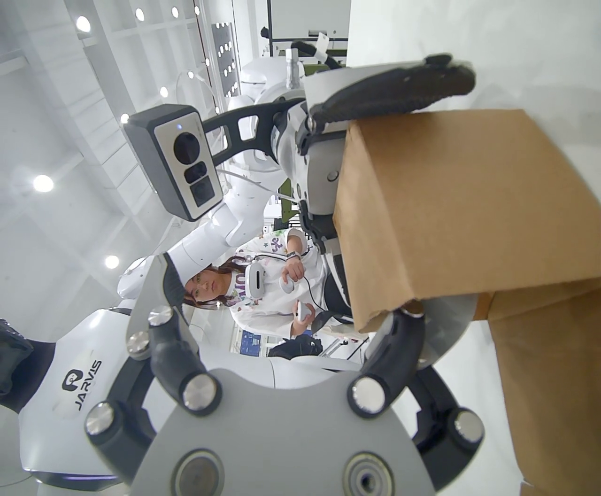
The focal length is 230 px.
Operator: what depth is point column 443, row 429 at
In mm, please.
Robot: 62
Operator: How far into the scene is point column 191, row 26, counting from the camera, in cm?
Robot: 529.1
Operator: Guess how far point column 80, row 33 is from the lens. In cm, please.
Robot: 336.0
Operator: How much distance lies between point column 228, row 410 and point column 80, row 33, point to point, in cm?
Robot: 603.5
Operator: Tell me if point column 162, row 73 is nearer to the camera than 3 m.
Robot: Nope
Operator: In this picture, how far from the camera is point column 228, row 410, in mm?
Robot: 55
